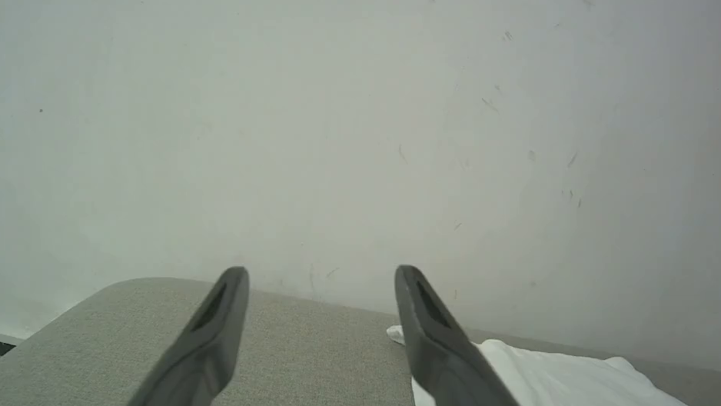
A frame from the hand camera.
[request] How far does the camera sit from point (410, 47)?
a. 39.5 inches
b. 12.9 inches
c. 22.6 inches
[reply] c
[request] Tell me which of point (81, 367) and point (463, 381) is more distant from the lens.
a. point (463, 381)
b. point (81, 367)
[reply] b
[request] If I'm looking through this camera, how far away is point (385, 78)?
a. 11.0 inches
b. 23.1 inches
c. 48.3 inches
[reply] b
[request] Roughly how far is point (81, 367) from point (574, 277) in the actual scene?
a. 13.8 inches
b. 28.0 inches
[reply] b
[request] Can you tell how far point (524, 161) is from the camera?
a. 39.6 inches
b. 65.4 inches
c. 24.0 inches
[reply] c
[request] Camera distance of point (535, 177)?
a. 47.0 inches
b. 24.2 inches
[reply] b
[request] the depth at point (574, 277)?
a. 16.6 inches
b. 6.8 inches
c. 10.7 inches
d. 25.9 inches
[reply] d
